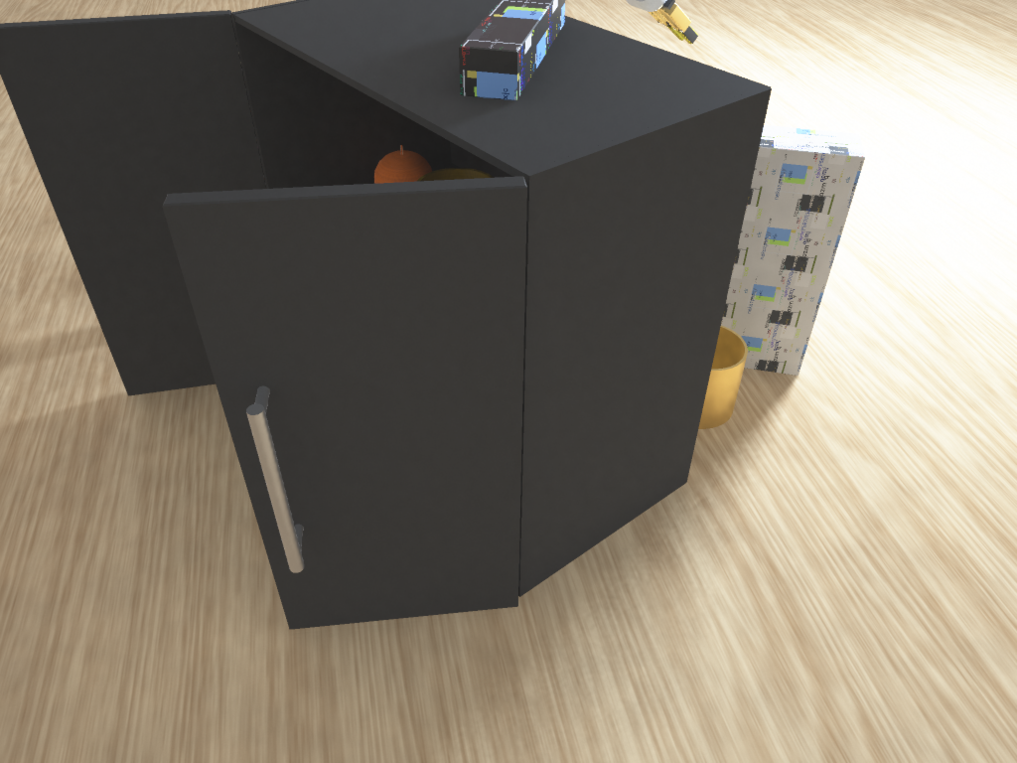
**Question:** is the point at <495, 600> more distant from the lens than the box at <508, 48>
**Answer:** Yes

**Question:** In this image, which is closer: the point at <24, 188> or the point at <124, 230>?
**Answer:** The point at <124, 230>

**Question:** Hey, which is nearer the camera, the point at <976, 236> or the point at <117, 458>?
**Answer:** The point at <117, 458>

**Question:** Which is nearer in depth, the point at <22, 205> or the point at <300, 533>?
**Answer:** The point at <300, 533>

**Question:** Estimate the true distance between the point at <117, 458> and the box at <508, 48>.
**Answer:** Approx. 617 mm

**Question:** how far between the point at <124, 230> and the point at <22, 205>
**Answer:** Approx. 647 mm

**Question:** What's the straight distance from the point at <495, 600> over to the point at <976, 236>?
**Answer:** Approx. 999 mm

